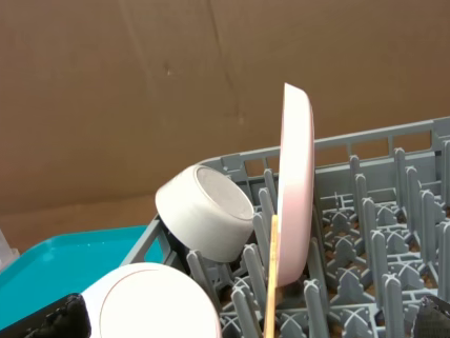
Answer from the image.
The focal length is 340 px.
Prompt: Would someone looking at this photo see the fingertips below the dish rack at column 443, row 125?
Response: Yes.

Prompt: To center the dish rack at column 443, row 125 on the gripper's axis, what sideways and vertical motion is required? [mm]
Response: 236 mm to the right, then 33 mm down.

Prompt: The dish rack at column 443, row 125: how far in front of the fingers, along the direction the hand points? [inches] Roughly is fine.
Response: Roughly 14 in.

